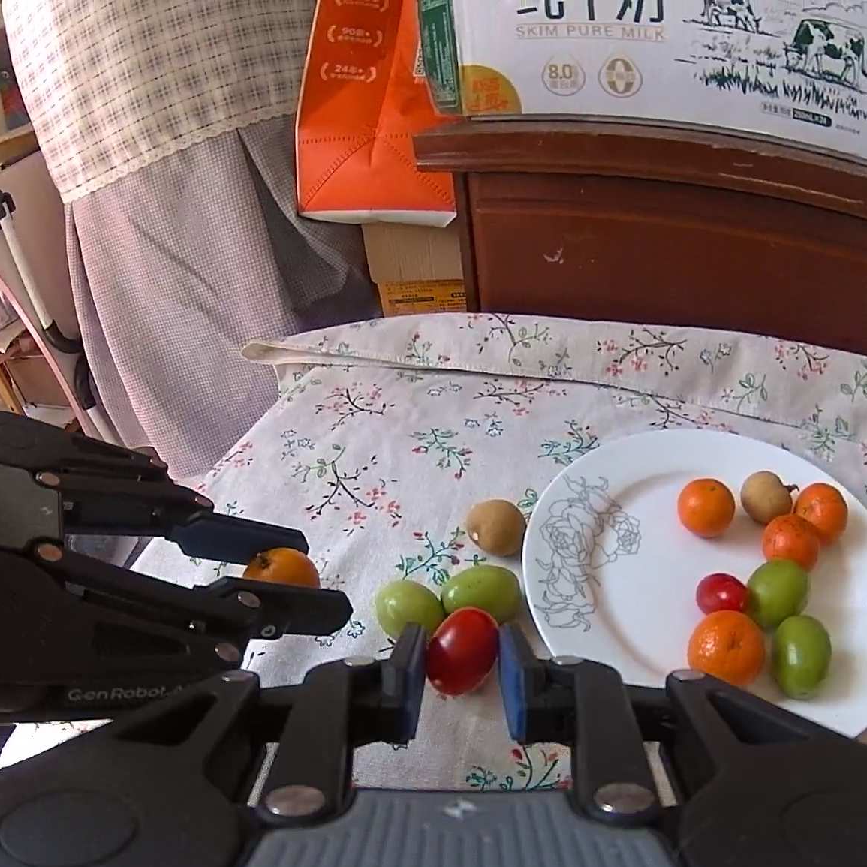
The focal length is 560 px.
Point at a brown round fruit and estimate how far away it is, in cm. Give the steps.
Location: (493, 523)
Endpoints: (466, 519), (524, 533)
Span in pixels = sqrt((524 - 466)^2 + (533 - 519)^2) = 60 px
True span ≈ 2.9 cm
Depth = focal length * true span / span in pixels = 560 * 2.9 / 60 = 27.1 cm
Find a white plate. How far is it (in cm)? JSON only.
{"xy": [614, 570], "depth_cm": 26.1}
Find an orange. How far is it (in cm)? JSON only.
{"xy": [727, 645], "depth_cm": 19.6}
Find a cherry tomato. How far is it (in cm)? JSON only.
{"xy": [718, 591], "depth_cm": 22.4}
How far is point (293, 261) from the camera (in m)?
0.534
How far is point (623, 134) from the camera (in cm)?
28.5
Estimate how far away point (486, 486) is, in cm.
31.9
